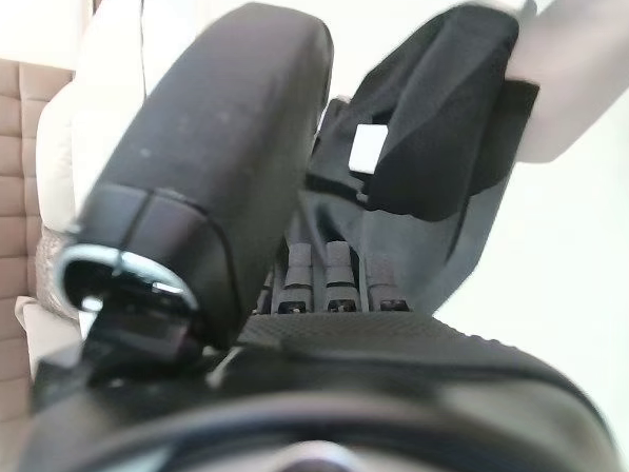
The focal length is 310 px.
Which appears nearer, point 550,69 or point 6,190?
point 550,69

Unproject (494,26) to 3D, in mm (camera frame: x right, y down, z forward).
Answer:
(109, -127, 198)

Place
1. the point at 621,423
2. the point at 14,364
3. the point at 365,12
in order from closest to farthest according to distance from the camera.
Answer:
the point at 621,423
the point at 365,12
the point at 14,364

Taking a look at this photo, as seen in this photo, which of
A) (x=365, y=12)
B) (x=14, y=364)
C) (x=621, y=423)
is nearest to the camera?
(x=621, y=423)

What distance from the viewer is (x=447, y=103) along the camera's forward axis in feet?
0.648

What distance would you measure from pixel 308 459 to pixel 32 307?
1869 millimetres

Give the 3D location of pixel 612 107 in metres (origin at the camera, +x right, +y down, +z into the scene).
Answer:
(0.186, -0.080, 0.206)

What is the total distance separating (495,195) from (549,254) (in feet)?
0.161

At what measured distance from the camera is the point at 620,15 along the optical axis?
0.207m

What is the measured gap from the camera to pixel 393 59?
0.256m

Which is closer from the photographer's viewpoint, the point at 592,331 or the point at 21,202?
the point at 592,331

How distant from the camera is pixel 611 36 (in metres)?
0.207

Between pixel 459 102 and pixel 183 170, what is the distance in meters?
0.192

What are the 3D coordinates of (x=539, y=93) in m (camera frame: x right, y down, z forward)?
(0.144, -0.091, 0.211)

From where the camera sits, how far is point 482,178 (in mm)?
209

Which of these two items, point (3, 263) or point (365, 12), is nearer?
point (365, 12)

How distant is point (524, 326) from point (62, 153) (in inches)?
71.65

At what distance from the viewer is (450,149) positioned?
0.204 metres

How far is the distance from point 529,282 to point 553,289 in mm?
13

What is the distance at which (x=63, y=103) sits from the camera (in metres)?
1.416

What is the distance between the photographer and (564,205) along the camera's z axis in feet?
0.679

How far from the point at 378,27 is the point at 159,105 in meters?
0.272

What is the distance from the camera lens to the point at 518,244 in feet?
0.694
